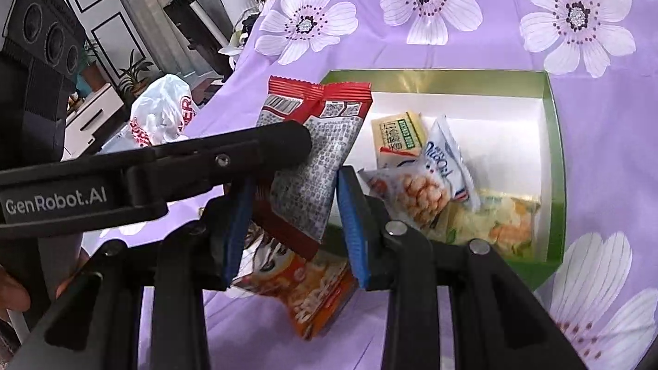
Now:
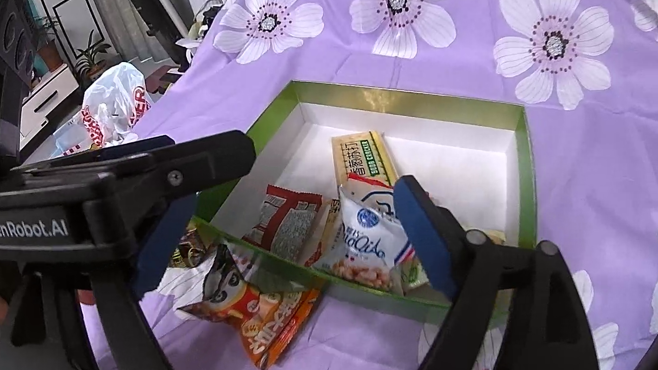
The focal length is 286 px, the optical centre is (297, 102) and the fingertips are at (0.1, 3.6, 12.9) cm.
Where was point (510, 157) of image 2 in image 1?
[541, 125]
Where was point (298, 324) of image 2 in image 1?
[343, 294]
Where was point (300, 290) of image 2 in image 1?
[344, 260]
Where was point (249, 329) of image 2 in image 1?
[295, 298]
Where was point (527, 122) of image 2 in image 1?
[551, 87]
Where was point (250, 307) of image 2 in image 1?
[297, 275]
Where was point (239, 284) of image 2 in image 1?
[287, 253]
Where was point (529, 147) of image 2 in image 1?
[555, 113]
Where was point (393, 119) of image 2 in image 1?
[427, 98]
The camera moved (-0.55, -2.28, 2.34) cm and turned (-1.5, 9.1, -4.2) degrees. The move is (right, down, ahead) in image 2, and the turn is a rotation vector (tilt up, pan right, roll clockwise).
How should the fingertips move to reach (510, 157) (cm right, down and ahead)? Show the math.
In image 1: (541, 125)
Lens distortion: too large to triangulate
Depth ≈ 23.2 cm
Right of the camera ≈ 22.1 cm
Down from the camera ≈ 5.7 cm
From the fingertips = (right, down, depth) − fingertips = (22.1, 5.7, 23.2) − (0.1, 3.6, 12.9) = (22.0, 2.1, 10.3) cm
Is that point where the fingertips would close? no
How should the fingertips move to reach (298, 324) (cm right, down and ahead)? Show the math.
In image 1: (343, 294)
Lens distortion: too large to triangulate
Depth ≈ 16.5 cm
Right of the camera ≈ 0.0 cm
Down from the camera ≈ 16.6 cm
From the fingertips = (right, down, depth) − fingertips = (0.0, 16.6, 16.5) − (0.1, 3.6, 12.9) = (-0.1, 13.0, 3.6) cm
Is that point where the fingertips would close? no
